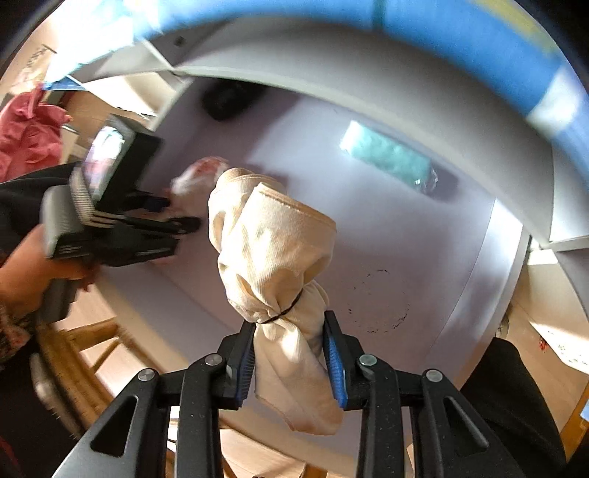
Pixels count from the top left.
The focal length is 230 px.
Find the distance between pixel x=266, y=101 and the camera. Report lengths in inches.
11.5 in

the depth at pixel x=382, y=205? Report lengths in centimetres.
26.4 cm

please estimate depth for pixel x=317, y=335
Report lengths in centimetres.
10.0 cm

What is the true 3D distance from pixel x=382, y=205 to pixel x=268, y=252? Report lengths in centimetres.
22.3 cm

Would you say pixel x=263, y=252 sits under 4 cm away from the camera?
No

